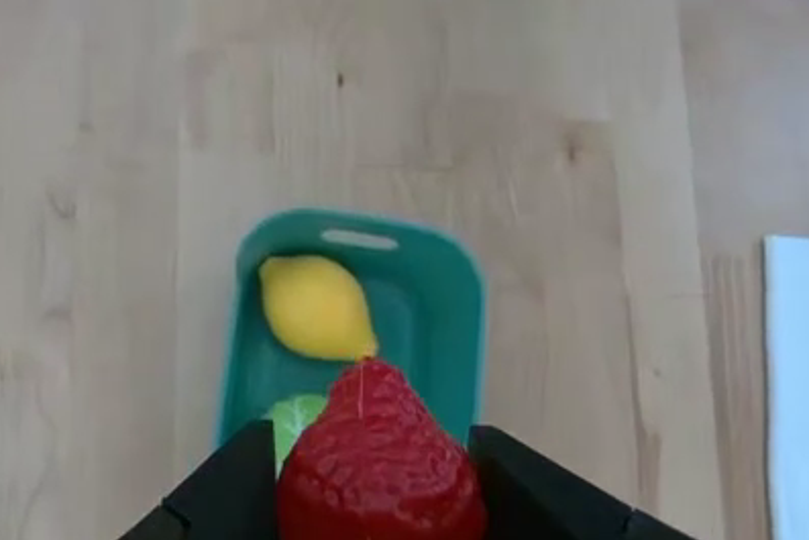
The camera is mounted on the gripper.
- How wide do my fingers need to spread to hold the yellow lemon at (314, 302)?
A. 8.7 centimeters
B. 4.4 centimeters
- B
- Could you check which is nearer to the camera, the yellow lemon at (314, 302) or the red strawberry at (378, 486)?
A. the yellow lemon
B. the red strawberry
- B
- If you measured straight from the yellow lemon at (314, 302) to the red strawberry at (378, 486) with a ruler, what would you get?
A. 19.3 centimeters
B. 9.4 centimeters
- A
